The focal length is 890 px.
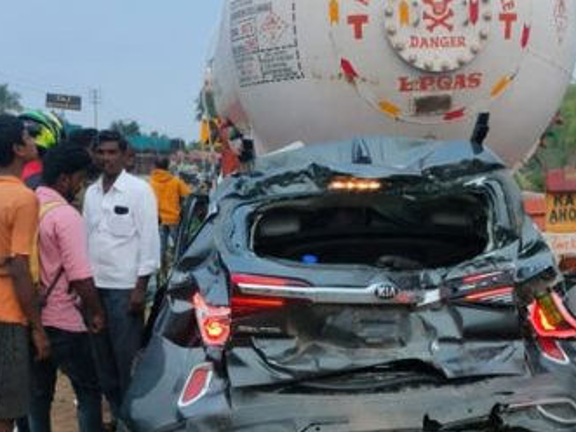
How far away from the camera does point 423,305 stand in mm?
3434

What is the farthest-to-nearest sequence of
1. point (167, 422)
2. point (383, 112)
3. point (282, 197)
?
point (383, 112), point (282, 197), point (167, 422)

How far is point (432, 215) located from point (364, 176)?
19.4 inches

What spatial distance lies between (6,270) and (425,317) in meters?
1.99

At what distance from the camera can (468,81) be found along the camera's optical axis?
4608 millimetres

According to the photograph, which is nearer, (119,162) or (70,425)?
(119,162)

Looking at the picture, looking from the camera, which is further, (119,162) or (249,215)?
(119,162)

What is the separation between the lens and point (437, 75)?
4.57 metres

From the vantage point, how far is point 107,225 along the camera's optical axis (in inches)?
200

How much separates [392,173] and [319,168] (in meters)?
0.33

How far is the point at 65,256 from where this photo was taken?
181 inches

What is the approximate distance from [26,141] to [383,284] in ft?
6.38

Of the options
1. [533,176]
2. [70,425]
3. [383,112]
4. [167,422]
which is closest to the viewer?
[167,422]

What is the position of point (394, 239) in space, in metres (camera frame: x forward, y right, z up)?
(4.28, 0.51, -0.11)

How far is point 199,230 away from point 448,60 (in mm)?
1551

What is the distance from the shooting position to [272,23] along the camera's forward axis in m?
4.79

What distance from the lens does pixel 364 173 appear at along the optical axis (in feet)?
12.6

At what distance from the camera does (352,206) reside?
409 centimetres

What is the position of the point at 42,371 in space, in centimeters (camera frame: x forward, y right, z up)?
(484, -129, -82)

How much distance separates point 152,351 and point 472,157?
164 cm

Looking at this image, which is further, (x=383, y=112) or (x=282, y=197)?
(x=383, y=112)

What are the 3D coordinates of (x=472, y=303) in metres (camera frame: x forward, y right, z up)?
(3.45, 0.72, -0.34)

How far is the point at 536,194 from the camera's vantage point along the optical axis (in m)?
5.94
